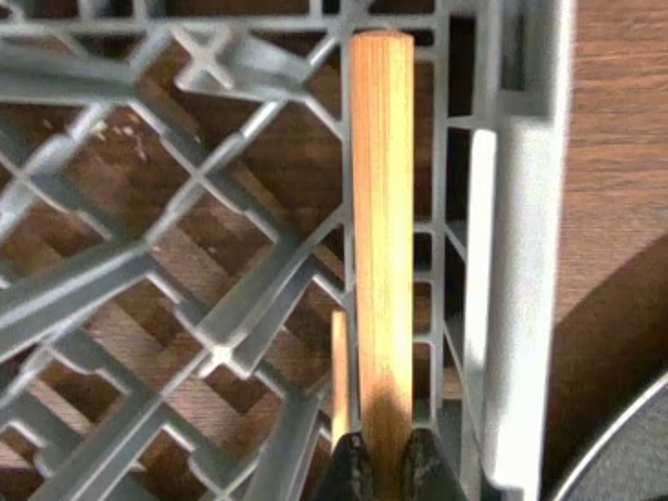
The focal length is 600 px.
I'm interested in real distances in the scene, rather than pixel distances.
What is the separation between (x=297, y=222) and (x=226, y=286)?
0.032m

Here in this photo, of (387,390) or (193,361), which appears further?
(193,361)

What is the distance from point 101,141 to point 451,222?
0.379 ft

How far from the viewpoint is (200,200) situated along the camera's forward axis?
20.1cm

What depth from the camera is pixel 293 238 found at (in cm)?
19.2

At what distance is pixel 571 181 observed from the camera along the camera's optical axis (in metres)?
0.189

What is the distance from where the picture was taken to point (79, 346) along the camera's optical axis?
0.206m

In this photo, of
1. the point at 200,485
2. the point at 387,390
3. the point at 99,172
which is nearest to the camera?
the point at 387,390

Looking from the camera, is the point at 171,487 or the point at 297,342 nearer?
the point at 297,342

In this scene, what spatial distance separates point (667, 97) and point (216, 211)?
0.492 feet

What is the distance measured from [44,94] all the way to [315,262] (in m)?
0.083

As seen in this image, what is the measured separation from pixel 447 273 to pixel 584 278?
0.049m

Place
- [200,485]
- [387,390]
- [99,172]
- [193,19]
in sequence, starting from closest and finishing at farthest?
1. [387,390]
2. [193,19]
3. [99,172]
4. [200,485]

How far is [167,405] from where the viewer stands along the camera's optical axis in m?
0.210

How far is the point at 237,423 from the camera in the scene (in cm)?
21.7

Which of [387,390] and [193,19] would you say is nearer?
[387,390]

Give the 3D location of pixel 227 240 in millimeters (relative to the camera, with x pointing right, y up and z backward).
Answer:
(-34, 3, -201)

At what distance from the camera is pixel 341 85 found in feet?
0.594

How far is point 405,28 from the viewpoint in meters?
0.170

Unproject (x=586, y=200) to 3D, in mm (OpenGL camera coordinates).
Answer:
(84, 17, -189)

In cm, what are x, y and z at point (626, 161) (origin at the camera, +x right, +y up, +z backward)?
(9.5, 2.9, -18.5)

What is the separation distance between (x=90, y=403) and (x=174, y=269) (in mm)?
62

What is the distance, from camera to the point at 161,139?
18.1cm
